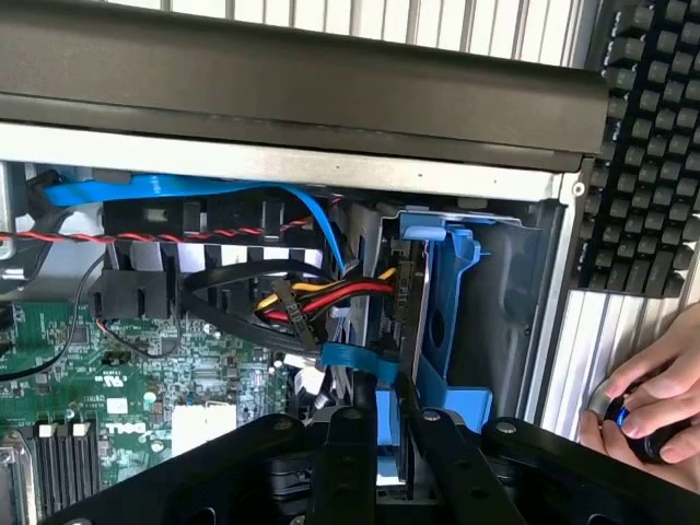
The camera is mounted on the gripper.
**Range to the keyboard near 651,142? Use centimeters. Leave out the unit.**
30.2

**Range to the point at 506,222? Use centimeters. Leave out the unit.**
18.2

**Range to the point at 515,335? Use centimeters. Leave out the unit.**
19.5

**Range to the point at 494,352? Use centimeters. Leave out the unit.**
20.9

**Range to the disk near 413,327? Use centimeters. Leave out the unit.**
17.8

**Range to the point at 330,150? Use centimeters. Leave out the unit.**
14.1

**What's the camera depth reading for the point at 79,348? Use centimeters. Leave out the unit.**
28.7

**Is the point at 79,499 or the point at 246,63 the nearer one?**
point at 246,63

